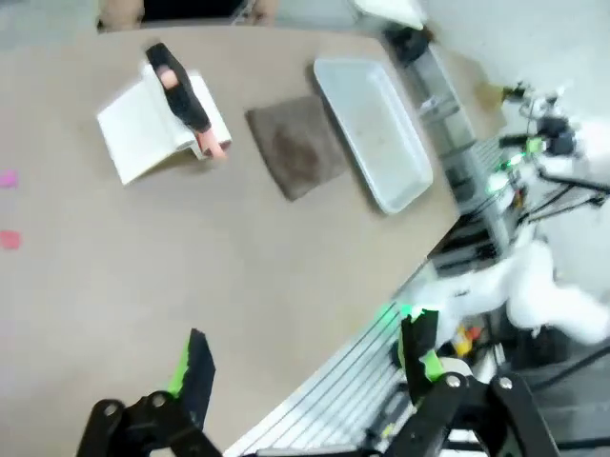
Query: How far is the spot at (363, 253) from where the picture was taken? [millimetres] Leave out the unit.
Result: 646
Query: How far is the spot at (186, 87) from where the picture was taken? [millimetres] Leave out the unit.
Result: 288
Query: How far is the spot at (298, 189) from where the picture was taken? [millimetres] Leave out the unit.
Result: 551
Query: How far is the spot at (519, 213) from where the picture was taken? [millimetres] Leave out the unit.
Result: 2127
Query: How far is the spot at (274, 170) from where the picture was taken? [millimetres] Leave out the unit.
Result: 528
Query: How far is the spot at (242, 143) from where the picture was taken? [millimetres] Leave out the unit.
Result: 507
